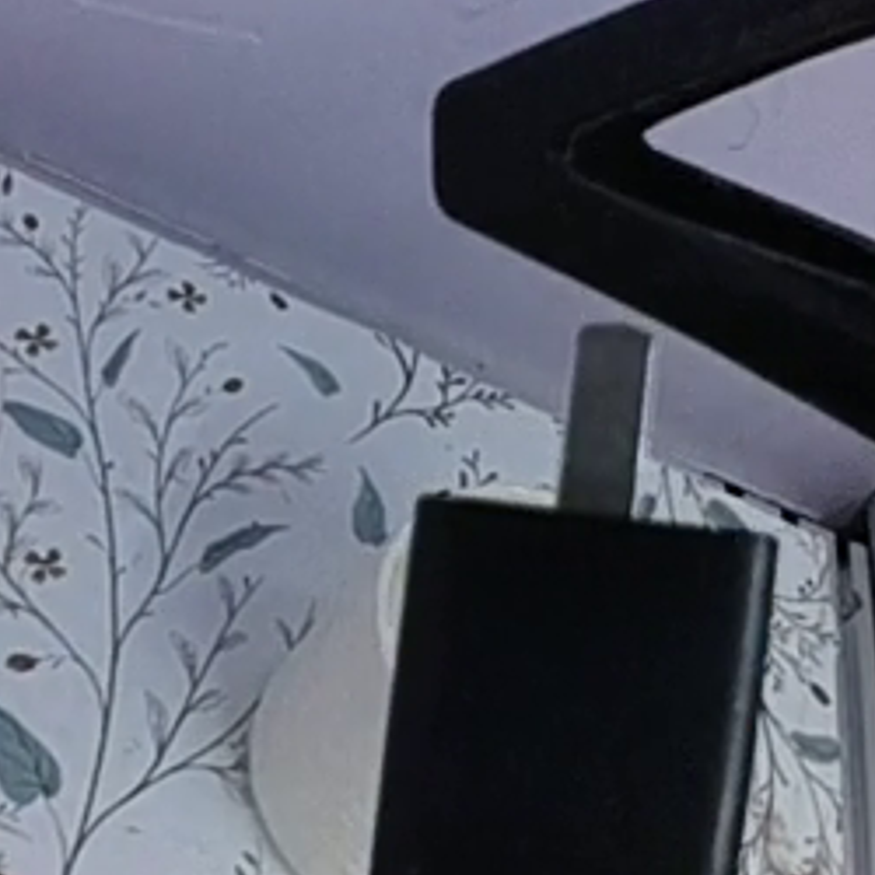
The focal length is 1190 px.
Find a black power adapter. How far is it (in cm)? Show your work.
Location: (579, 652)
Edge pixels: (391, 728), (745, 772)
Span in pixels = sqrt((745 - 391)^2 + (772 - 728)^2) = 357 px
True span ≈ 2.7 cm
Depth = focal length * true span / span in pixels = 1190 * 2.7 / 357 = 9.0 cm
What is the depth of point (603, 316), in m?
0.480
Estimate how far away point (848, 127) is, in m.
0.441
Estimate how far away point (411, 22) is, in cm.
43.8
